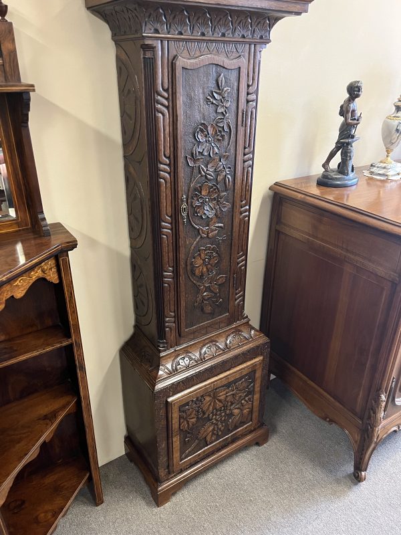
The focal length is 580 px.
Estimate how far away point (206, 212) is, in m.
1.771
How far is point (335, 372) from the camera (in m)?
2.128
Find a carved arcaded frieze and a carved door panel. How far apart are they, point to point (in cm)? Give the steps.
Carved arcaded frieze: pixel (206, 352), depth: about 195.8 cm
Carved door panel: pixel (208, 187), depth: about 174.3 cm
Offset in the image plane: about 52.4 cm
Depth offset = 195.8 - 174.3 = 21.5 cm
Distance = sqrt(offset in the image plane^2 + depth offset^2) = sqrt(52.4^2 + 21.5^2) = 56.6 cm
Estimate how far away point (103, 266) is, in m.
1.916
